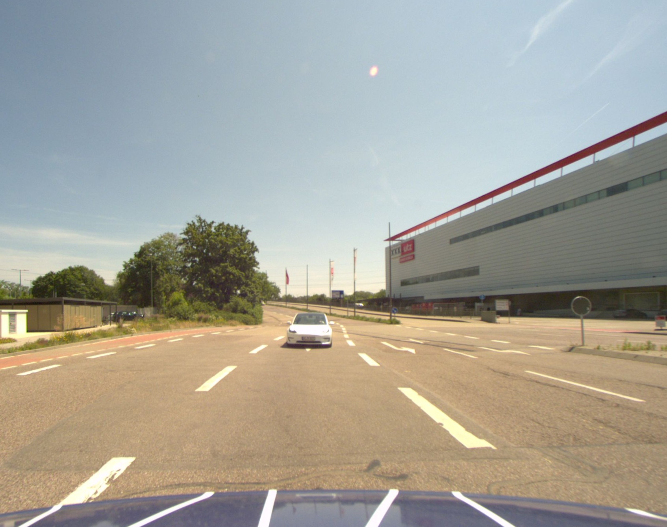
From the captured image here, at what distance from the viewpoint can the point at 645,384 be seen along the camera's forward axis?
9.51 metres

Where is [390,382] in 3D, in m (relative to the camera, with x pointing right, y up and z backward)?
(1.27, -2.84, -8.59)

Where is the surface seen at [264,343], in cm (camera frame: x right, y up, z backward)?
(-342, -382, -1661)

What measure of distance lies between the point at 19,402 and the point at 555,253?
90605 mm

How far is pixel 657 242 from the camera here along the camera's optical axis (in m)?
65.0

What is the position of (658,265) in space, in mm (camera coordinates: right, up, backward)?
(48169, -926, -64473)

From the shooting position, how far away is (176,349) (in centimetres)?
1392

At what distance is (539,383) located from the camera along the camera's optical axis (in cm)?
934

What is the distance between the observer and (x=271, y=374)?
361 inches

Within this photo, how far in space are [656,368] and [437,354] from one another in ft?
21.2

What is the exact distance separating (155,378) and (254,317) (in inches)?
1471

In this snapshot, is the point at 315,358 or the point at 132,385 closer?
the point at 132,385

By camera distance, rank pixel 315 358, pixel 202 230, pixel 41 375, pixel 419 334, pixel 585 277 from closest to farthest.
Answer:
1. pixel 41 375
2. pixel 315 358
3. pixel 419 334
4. pixel 202 230
5. pixel 585 277

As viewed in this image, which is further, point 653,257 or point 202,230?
point 653,257

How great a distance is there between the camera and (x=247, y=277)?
53486 millimetres

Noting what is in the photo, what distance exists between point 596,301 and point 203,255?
69.8m

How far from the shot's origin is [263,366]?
1007 centimetres

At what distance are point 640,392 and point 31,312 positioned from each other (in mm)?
34718

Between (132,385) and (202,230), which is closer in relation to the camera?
(132,385)

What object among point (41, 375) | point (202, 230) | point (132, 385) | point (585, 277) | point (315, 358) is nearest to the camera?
point (132, 385)

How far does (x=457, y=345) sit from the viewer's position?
19624 millimetres

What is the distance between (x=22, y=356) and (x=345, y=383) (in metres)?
12.6

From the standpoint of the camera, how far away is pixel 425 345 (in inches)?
771
